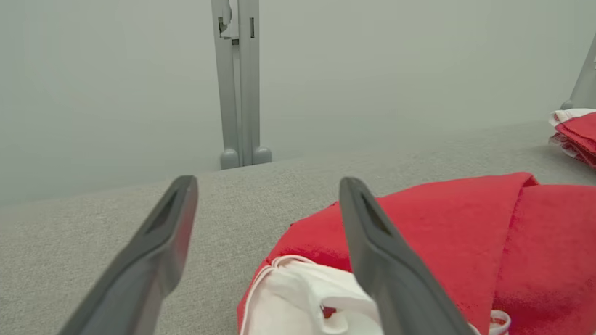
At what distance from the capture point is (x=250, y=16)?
0.62 metres

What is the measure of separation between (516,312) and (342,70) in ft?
1.96

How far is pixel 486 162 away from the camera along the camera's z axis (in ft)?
1.50

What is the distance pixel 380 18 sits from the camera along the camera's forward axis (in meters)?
0.71

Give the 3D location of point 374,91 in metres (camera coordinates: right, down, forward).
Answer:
(0.164, -0.165, 0.788)

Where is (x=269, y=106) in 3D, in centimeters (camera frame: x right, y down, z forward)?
(-5.8, -12.5, 71.4)

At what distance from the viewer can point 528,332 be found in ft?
0.66

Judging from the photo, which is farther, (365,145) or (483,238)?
(365,145)

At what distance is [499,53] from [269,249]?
32.38 inches

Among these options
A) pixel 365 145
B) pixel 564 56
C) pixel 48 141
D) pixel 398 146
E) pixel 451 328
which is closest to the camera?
pixel 451 328

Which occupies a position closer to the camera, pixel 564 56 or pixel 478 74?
pixel 478 74

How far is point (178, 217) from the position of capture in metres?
0.08

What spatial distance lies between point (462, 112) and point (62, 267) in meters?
0.90

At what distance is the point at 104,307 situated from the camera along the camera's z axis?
0.06m

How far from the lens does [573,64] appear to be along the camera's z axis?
982 millimetres

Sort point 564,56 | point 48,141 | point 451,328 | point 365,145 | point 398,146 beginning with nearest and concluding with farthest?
point 451,328
point 398,146
point 48,141
point 365,145
point 564,56

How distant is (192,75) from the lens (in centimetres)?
63.5

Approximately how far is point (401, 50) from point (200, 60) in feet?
1.36

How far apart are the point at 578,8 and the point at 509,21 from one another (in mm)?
213

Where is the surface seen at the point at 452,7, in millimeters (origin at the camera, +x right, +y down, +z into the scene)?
(316, -330, 762)

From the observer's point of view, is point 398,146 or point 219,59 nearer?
point 398,146

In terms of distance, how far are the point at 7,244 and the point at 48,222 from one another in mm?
40

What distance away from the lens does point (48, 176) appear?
0.61 metres
